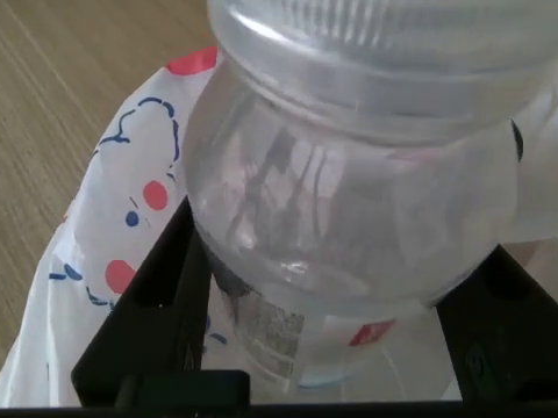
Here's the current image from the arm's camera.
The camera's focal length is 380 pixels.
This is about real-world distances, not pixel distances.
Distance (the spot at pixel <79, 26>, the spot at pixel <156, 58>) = 6.1cm
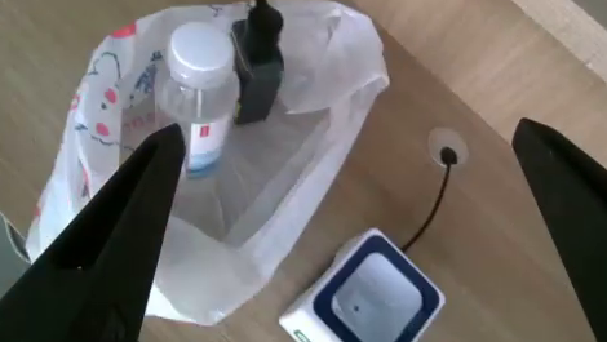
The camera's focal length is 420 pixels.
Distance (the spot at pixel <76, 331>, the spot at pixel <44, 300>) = 0.9cm
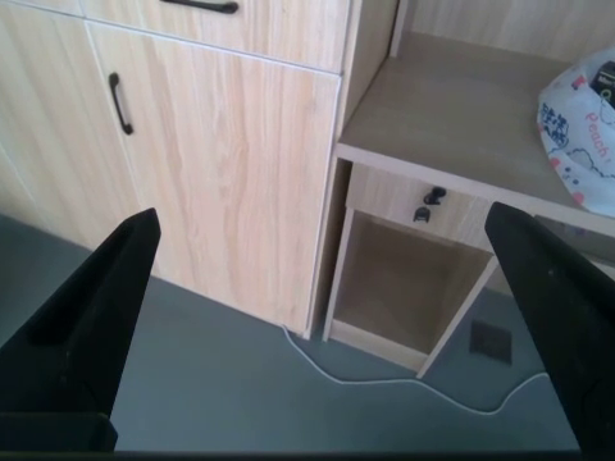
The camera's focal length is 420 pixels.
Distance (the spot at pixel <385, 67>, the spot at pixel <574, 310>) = 78.1cm
